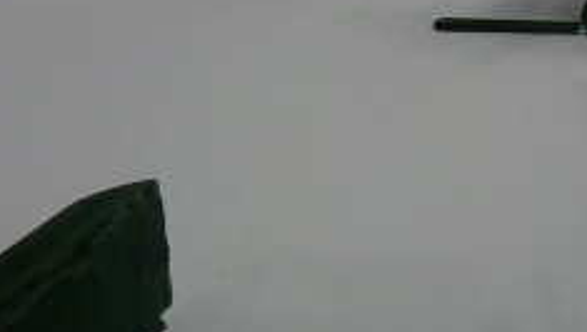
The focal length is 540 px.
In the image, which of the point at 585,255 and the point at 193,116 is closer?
the point at 585,255

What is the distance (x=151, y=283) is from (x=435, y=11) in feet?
1.014

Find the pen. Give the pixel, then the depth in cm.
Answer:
(505, 26), 33.2 cm

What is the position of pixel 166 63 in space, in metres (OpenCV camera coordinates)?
(-0.060, -0.050, 0.280)

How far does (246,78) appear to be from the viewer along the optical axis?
27.4 cm

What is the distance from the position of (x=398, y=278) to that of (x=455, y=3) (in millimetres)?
242

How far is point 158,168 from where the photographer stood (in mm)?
221

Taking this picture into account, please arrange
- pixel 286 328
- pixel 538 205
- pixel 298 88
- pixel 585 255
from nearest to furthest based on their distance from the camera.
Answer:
pixel 286 328 < pixel 585 255 < pixel 538 205 < pixel 298 88

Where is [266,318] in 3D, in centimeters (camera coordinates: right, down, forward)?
(-0.8, 4.8, 17.1)

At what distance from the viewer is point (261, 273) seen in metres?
0.184

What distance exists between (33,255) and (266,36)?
9.84 inches

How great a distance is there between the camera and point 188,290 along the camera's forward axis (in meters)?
0.179

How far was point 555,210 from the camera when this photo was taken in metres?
0.212

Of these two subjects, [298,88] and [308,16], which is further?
[308,16]

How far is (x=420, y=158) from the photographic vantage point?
23.4 centimetres

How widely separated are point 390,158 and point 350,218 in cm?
4.2

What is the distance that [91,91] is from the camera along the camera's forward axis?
0.258 meters

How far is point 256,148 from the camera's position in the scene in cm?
23.4
